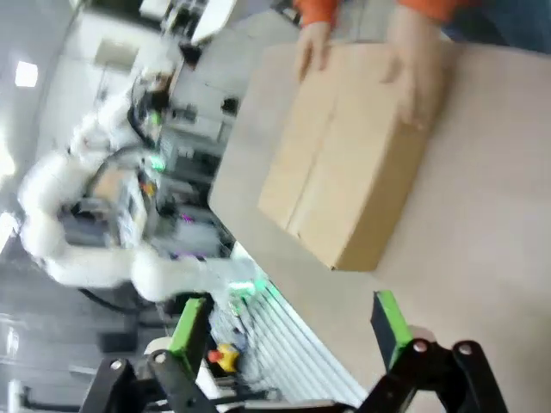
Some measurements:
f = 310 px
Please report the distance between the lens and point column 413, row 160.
roughly 44.7 centimeters

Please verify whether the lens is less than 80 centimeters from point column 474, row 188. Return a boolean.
true

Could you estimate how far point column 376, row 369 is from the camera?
roughly 48.9 centimeters

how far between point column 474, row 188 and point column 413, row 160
roughly 10.7 centimeters

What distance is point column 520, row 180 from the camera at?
roughly 31.2 centimeters

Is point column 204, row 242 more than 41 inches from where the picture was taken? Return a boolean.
true

